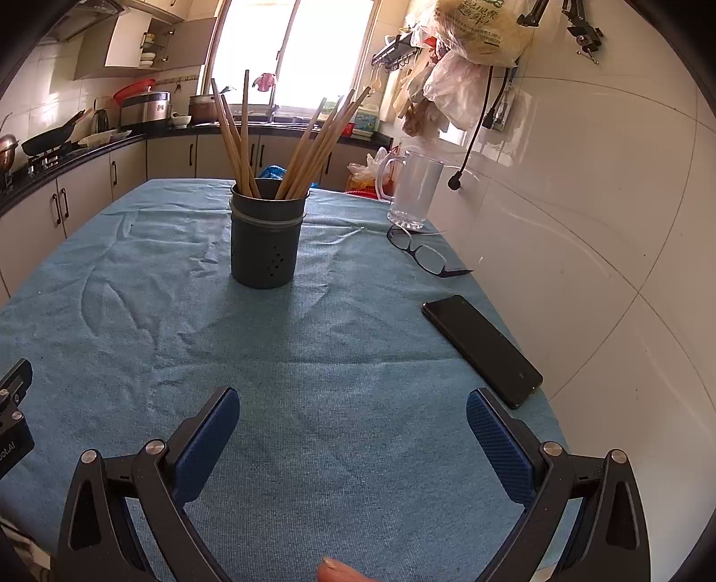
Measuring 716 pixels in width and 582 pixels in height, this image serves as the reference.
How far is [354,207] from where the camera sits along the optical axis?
0.547m

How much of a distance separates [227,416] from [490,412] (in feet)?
0.327

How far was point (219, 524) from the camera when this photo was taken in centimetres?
10.9

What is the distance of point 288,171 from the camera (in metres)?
0.262

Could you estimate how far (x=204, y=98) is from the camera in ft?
3.856

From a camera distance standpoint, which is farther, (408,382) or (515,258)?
(515,258)

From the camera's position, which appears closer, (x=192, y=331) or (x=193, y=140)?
(x=192, y=331)

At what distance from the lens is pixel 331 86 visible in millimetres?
1479

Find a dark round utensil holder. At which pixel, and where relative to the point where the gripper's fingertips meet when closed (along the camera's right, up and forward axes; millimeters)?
(266, 237), offset (-82, 104, 114)

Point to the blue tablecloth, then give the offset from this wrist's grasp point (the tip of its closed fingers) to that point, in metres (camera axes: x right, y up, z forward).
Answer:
(179, 313), offset (-0.168, 0.032, 0.096)

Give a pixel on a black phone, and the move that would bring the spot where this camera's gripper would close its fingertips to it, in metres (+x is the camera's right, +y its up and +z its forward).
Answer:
(481, 348), offset (0.140, -0.007, 0.148)

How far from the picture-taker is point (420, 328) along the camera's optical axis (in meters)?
0.294

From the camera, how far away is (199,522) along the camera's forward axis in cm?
10.5

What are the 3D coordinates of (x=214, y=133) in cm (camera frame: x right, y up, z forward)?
(-74.5, 94.4, 111.6)

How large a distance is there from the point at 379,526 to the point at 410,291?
27.3cm

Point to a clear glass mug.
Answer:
(414, 190)

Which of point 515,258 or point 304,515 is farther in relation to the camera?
point 515,258

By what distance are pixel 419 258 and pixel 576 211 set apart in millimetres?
300

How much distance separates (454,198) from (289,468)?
0.774 metres

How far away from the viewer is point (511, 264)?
1.627 feet

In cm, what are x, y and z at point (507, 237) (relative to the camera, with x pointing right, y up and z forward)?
(33.0, 15.2, 50.7)
